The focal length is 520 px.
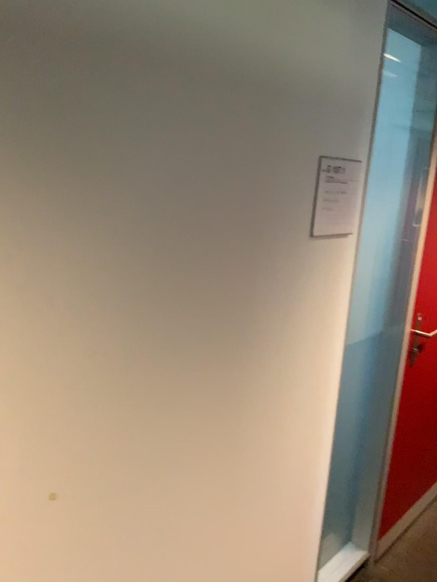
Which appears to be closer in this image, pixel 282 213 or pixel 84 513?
pixel 84 513

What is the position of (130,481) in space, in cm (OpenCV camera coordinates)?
(-18, 40, 109)

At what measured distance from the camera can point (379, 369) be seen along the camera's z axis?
2.08m

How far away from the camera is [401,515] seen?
2575 mm

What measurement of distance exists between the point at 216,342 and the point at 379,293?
1.03 metres

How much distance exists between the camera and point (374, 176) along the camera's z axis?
6.14 ft

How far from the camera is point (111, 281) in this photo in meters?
0.94

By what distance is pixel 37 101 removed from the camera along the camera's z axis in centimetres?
78

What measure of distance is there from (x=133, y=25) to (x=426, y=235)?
57.5 inches

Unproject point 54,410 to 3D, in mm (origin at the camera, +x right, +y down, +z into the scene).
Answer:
(-286, 210, 915)

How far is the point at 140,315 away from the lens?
3.34ft

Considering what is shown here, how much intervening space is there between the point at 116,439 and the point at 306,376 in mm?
689

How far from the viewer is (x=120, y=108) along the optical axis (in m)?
0.88

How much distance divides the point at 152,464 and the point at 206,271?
0.43 metres

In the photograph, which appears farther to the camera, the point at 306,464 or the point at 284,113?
the point at 306,464

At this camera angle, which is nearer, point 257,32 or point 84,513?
point 84,513

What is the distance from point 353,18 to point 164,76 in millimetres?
681

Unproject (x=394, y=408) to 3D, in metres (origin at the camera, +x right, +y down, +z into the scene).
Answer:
(0.71, 0.48, 2.11)

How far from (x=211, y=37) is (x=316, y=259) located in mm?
674

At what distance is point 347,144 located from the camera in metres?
1.42

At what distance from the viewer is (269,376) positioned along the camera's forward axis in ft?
4.57

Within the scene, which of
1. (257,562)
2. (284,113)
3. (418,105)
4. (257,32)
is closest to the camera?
(257,32)

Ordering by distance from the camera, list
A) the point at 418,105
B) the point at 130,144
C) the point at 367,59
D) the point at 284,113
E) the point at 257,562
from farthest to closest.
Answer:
the point at 418,105
the point at 257,562
the point at 367,59
the point at 284,113
the point at 130,144
